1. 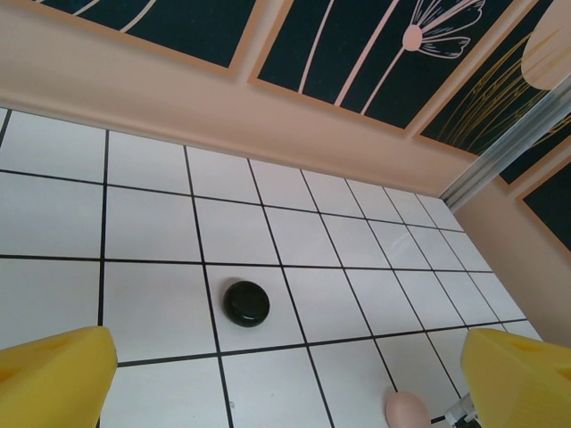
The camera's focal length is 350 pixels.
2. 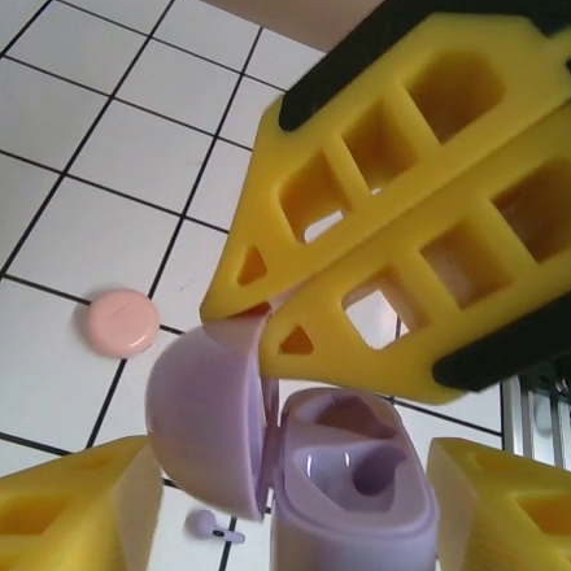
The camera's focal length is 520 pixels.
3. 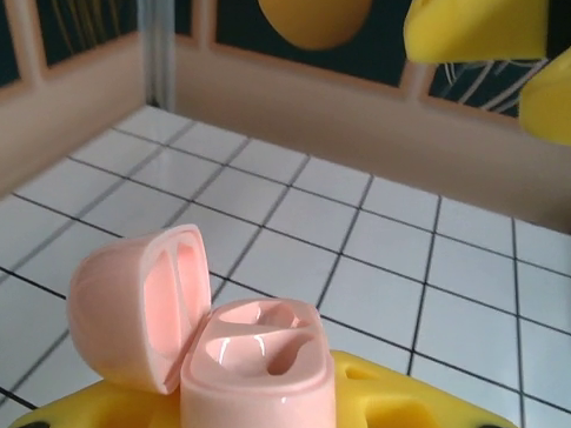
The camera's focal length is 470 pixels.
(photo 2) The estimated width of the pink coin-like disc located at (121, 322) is 51 millimetres.
